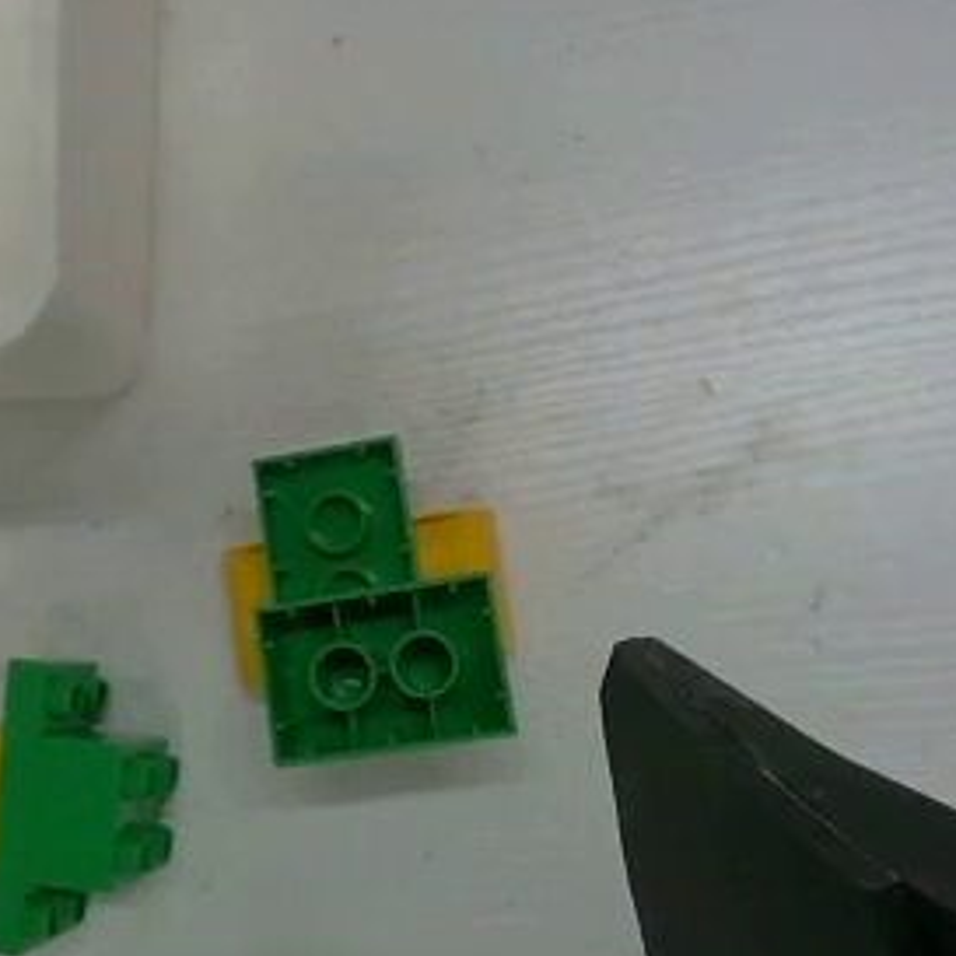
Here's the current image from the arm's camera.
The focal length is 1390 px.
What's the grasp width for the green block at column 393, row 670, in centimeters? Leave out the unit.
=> 3.0
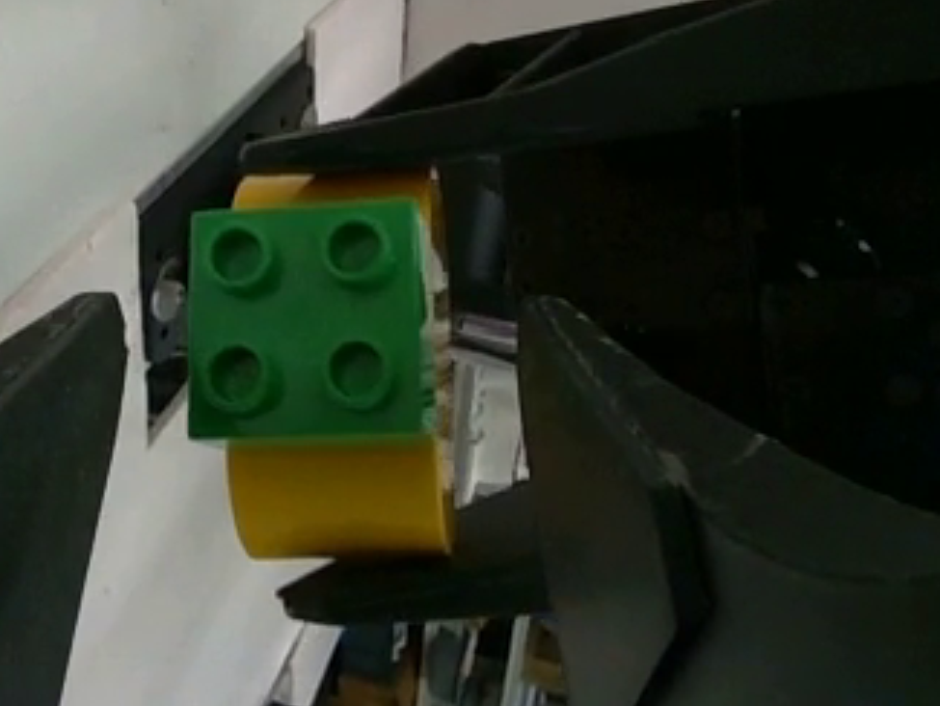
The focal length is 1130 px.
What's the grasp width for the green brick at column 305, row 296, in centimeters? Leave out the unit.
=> 3.3
